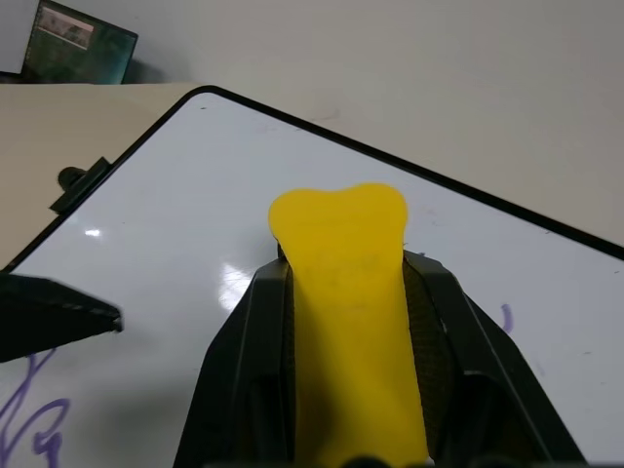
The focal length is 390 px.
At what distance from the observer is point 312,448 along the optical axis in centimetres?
8.1

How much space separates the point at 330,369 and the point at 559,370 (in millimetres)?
86

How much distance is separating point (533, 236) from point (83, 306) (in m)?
0.150

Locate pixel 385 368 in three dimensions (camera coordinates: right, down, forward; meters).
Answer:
(0.018, 0.030, 0.087)

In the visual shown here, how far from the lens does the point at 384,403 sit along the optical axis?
0.277ft

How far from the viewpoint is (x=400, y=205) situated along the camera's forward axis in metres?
0.105

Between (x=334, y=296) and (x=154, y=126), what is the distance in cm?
16.1

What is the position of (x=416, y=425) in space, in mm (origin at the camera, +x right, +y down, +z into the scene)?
(23, 41, 82)

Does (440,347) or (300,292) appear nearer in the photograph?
(440,347)

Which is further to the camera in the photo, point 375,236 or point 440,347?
point 375,236

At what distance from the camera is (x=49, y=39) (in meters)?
0.950

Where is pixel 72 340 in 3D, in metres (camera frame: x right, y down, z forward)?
(-0.066, 0.030, 0.108)

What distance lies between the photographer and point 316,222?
10.4 centimetres

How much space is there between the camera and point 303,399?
8.6 centimetres

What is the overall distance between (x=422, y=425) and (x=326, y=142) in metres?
0.126

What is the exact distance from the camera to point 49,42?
0.952 metres

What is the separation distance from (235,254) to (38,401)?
9.6 centimetres

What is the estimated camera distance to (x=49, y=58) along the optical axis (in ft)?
3.165

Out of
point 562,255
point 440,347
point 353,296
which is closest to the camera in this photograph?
point 440,347

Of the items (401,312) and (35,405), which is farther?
(35,405)

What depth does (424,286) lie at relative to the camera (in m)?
0.081

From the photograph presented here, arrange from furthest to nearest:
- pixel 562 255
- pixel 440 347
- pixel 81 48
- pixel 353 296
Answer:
pixel 81 48 → pixel 562 255 → pixel 353 296 → pixel 440 347

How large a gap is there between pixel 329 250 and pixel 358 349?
0.085 ft
